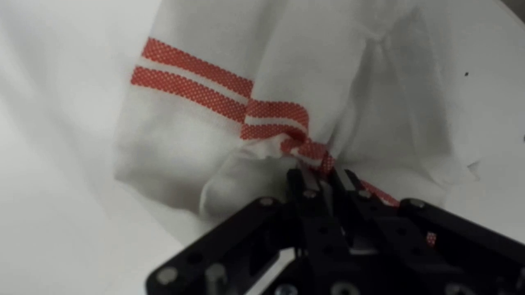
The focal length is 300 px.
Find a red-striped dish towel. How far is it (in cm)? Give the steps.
Pixel: (276, 82)
Opposite edges: (123, 108), (450, 108)
Size in the image = 450 − 123 = 327 px
Real size ≈ 16.9 cm
Distance from the camera = focal length × real size ÷ size in the image = 300 × 16.9 ÷ 327 = 15.5 cm
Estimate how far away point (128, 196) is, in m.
0.18
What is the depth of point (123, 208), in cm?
17.9
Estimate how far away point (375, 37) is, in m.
0.14
